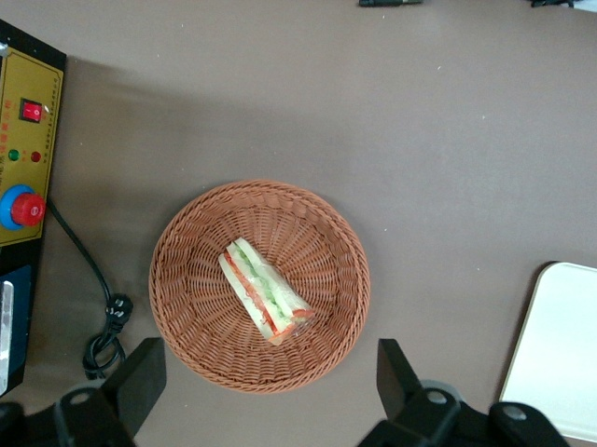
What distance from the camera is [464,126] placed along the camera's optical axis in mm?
507

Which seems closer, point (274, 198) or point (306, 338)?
point (274, 198)

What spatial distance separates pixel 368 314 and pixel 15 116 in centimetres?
52.0

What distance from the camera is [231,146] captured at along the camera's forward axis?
509mm

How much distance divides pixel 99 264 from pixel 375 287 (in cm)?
40.9

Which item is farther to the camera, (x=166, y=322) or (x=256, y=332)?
(x=256, y=332)

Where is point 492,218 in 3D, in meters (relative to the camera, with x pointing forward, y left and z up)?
(0.524, -0.279, 0.015)

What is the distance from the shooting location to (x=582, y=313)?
0.540 meters

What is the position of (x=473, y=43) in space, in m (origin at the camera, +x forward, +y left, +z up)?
(0.493, -0.236, 0.254)

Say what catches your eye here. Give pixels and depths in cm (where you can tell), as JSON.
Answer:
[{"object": "cream tray", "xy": [561, 354], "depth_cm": 54.8}, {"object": "round reddish-brown basket", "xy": [187, 279], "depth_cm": 52.0}, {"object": "yellow-and-black control box", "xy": [23, 186], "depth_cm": 44.8}, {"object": "sandwich", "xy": [264, 291], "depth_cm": 43.3}, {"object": "cable", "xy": [118, 311]}]

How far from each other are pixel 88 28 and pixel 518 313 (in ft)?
2.418

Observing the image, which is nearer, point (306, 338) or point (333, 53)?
point (333, 53)

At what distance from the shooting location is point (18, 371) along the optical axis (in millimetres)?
526

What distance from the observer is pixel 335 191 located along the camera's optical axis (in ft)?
1.697

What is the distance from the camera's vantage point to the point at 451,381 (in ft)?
1.825

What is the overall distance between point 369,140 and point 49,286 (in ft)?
1.695

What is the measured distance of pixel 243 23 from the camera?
488 millimetres

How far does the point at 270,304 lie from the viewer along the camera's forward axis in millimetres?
421
